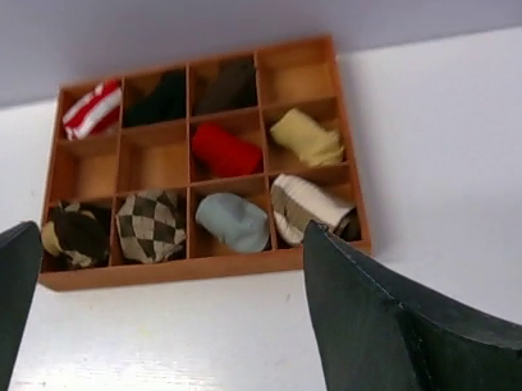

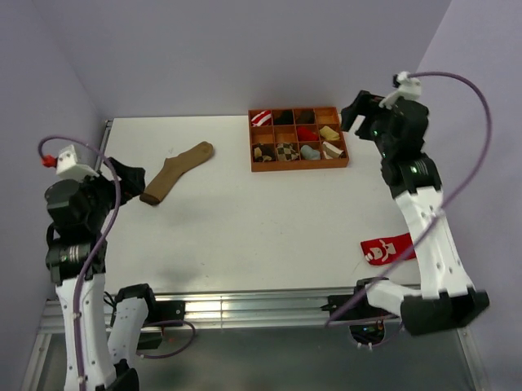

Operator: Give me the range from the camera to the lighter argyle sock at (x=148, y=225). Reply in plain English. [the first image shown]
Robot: I'd estimate 51.1 centimetres.
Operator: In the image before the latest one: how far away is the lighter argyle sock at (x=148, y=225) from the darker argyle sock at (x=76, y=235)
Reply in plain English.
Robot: 7.8 centimetres or so.
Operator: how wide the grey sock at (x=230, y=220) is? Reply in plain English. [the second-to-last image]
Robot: My estimate is 5.1 centimetres.
